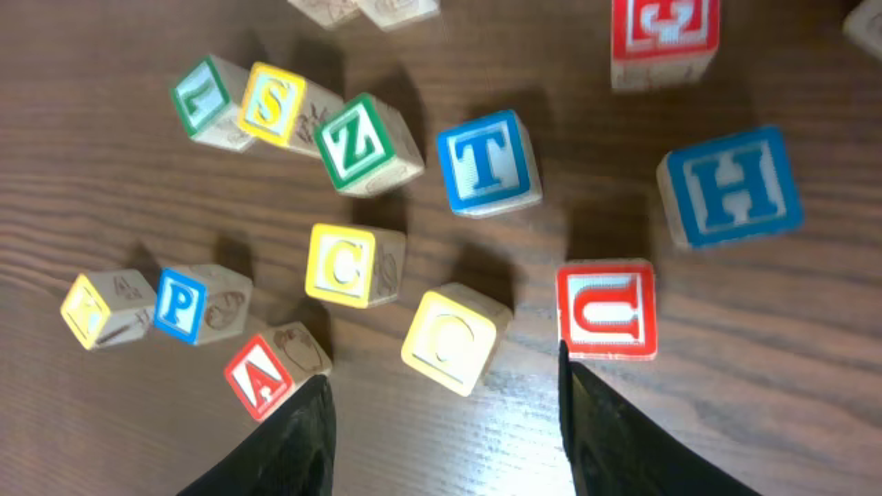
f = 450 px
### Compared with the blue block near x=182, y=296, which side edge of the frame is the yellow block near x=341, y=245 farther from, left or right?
Left

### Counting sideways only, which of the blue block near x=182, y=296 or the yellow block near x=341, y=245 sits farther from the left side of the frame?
The yellow block

